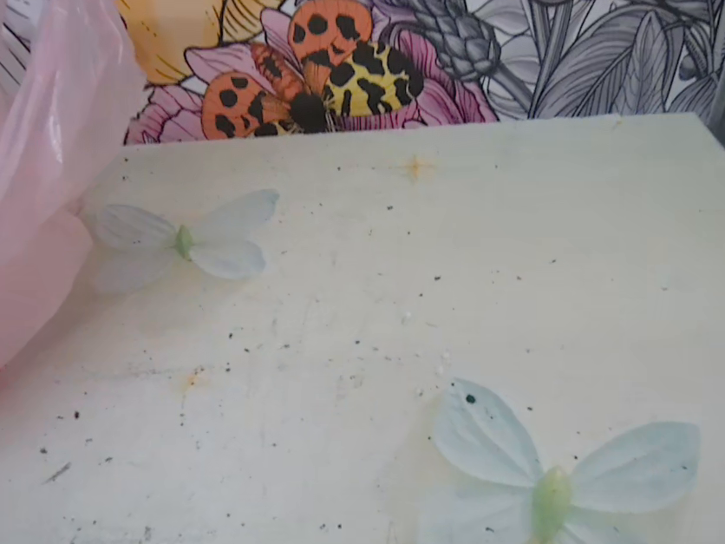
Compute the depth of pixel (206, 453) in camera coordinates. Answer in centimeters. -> 23.3 cm
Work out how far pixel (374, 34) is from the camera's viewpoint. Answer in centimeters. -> 42.3 cm
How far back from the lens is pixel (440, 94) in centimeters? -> 44.8 cm
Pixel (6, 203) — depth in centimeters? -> 22.8 cm
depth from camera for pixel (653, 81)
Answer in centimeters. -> 44.4 cm
